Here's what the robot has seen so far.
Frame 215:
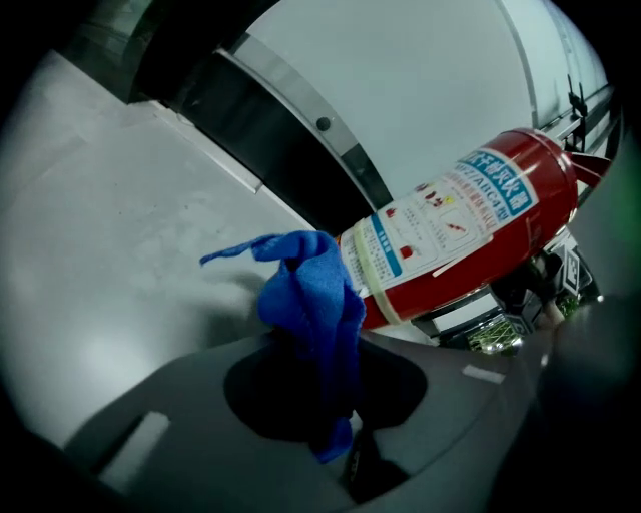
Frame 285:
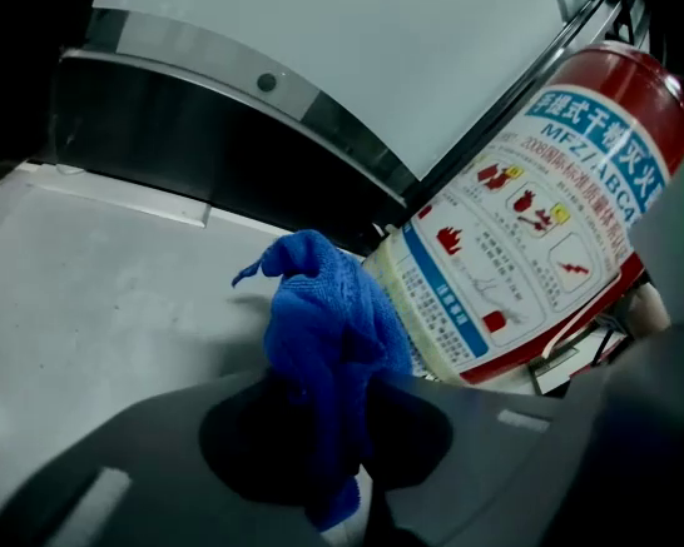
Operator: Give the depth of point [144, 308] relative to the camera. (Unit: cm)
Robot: Approximately 12.0cm
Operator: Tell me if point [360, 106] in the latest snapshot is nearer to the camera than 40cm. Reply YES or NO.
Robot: YES
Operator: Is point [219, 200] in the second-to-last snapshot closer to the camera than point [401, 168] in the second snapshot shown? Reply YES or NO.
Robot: YES
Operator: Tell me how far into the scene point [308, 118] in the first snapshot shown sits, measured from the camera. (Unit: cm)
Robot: Approximately 25.1cm
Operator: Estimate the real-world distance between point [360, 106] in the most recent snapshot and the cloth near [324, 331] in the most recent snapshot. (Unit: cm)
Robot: Approximately 30.7cm
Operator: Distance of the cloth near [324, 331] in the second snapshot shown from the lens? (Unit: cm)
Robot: Approximately 8.4cm
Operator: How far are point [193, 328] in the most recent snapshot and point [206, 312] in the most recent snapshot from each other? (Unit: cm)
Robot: Approximately 2.4cm
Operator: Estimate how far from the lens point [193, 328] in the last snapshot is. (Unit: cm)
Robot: Approximately 14.7cm
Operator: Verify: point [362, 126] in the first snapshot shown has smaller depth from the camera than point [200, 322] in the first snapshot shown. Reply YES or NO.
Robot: NO
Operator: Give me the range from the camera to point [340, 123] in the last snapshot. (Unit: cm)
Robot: Approximately 23.7cm
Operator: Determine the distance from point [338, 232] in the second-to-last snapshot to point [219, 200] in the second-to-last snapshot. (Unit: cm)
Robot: Approximately 33.4cm
